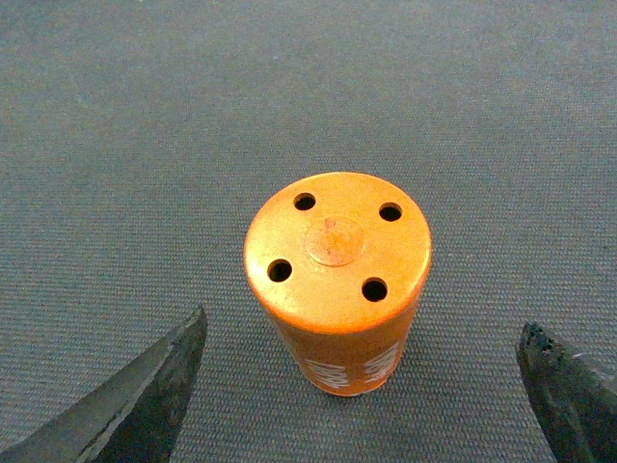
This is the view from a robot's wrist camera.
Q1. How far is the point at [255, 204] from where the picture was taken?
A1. ~20.6 centimeters

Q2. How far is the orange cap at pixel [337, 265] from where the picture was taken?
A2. ~9.1 centimeters

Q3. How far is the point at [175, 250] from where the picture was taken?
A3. ~19.5 centimeters

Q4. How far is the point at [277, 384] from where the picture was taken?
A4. ~15.4 centimeters

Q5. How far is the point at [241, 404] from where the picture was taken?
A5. ~15.1 centimeters

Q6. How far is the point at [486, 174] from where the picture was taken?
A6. ~20.4 centimeters

